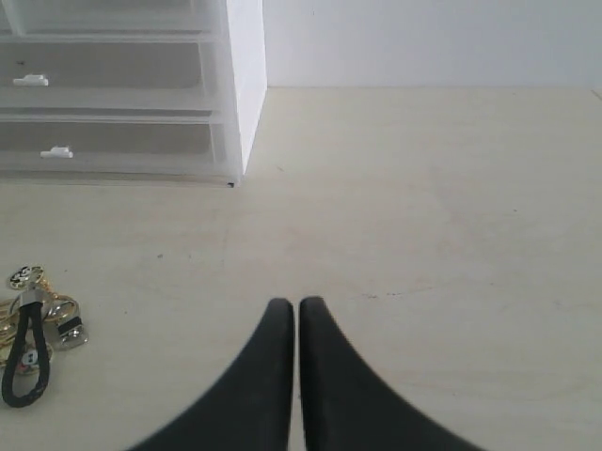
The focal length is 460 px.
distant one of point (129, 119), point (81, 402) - point (129, 119)
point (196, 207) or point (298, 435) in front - point (298, 435)
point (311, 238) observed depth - 40.2cm
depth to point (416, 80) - 64.9cm
